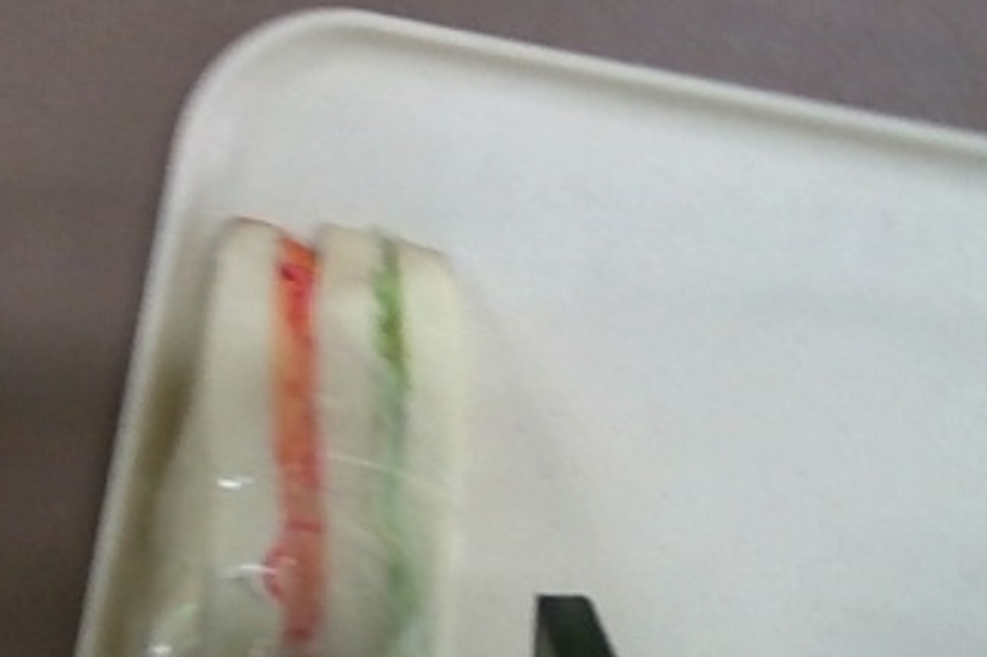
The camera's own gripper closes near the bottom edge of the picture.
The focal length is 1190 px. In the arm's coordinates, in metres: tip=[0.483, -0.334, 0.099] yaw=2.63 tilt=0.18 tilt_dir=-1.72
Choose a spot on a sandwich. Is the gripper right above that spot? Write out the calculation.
Sandwich: at (310, 579)
Going straight down, the gripper lands at: (284, 573)
Offset right in the image ≈ 0.004 m
Offset up in the image ≈ -0.001 m
Image right, in the arm's axes = (cos(yaw), sin(yaw)) = (cos(2.63), sin(2.63)) = (-0.872, 0.490)
Image up, in the arm's axes = (-sin(yaw), cos(yaw)) = (-0.490, -0.872)
Move = offset right * image right + offset up * image up = 0.004 * (-0.872, 0.490) + (-0.001) * (-0.490, -0.872) = (-0.003, 0.003) m
Target = tip + move = (0.483, -0.334) + (-0.003, 0.003) = (0.480, -0.331) m
Length of the move = sqrt((-0.003)^2 + 0.003^2) = 0.004 m
Lined up (within 0.02 m)? 0.004 < 0.02, so yes
